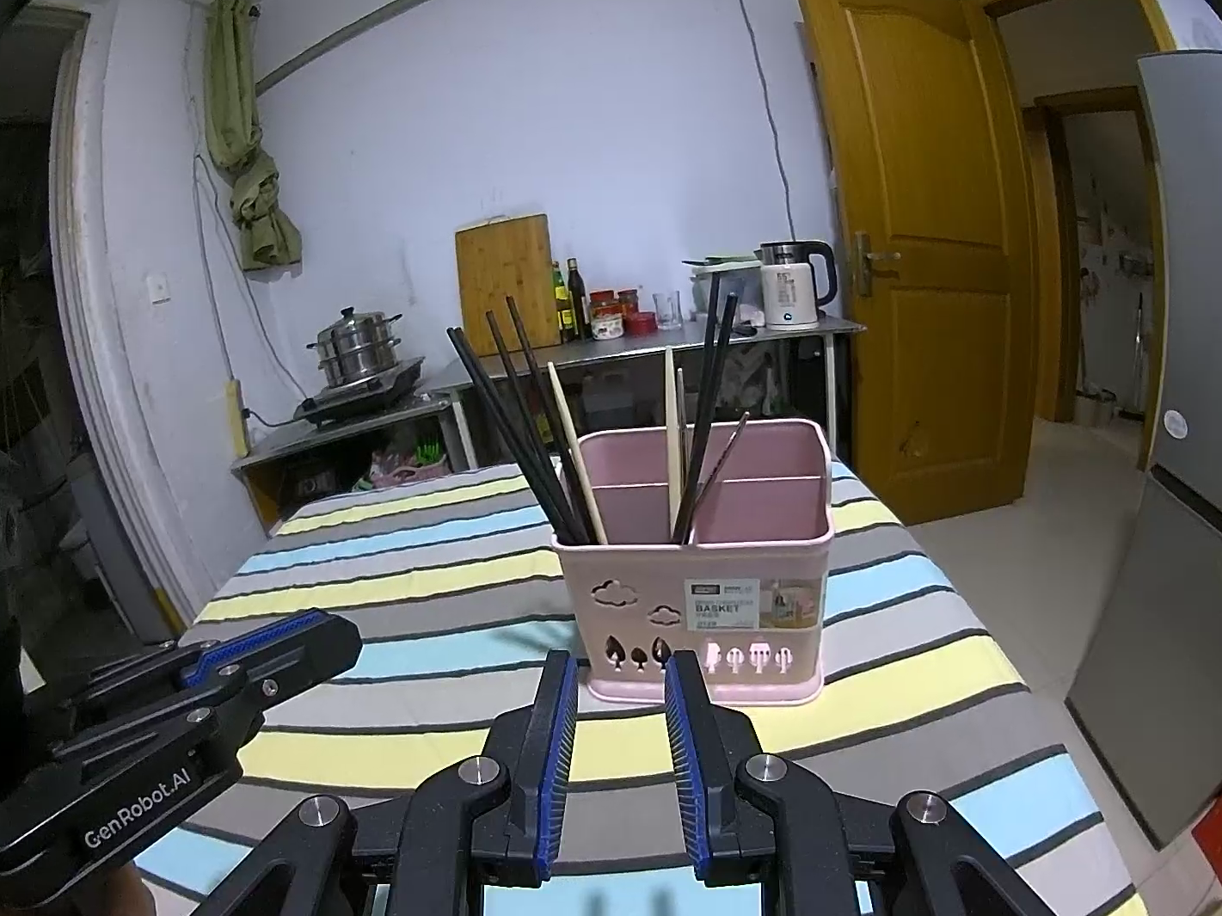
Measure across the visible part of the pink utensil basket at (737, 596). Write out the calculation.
True size: about 13.7 cm
Edges: (561, 562), (827, 562)
Size in the image = 827 - 561 = 266 px
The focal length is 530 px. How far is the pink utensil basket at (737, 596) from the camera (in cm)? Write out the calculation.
Depth = focal length * true size / size in the image = 530 * 13.7 / 266 = 27.3 cm
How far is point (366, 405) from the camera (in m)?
1.301
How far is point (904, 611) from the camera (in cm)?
32.8
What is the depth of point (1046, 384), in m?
2.193
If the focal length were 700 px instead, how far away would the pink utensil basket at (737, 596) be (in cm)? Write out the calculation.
Depth = focal length * true size / size in the image = 700 * 13.7 / 266 = 36.1 cm
